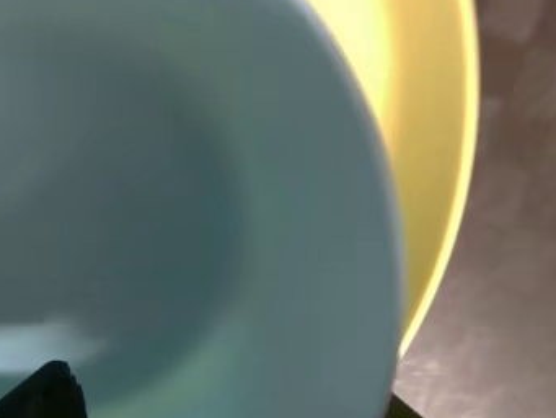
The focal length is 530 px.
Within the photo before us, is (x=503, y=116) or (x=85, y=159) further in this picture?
(x=503, y=116)

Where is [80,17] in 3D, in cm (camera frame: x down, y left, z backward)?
(-3.5, 3.5, -9.1)

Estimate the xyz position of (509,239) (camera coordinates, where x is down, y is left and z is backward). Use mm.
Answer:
(7, -52, -129)

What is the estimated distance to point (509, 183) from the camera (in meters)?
0.127

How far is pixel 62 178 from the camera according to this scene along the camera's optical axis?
0.331 ft

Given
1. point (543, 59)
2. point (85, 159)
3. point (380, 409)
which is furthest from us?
point (543, 59)

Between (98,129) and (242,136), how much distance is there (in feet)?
0.093

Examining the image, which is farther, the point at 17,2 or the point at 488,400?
the point at 488,400

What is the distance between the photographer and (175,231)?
0.106 metres

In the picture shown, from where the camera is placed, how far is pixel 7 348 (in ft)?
0.346

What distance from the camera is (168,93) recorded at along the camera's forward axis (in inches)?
3.85

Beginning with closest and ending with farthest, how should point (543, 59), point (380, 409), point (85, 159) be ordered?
point (380, 409), point (85, 159), point (543, 59)

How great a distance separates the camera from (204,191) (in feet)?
0.343

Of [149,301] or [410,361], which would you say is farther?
[410,361]

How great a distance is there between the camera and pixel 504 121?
0.124m

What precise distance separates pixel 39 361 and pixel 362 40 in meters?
0.094

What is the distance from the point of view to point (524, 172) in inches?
4.98

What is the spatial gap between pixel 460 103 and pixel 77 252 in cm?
7.9

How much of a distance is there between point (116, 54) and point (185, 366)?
0.208 ft

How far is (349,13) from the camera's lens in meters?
0.107

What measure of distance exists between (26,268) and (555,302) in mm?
121

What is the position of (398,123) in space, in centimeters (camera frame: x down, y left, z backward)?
(-1.7, -2.3, -10.8)

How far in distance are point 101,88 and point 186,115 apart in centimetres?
1.7
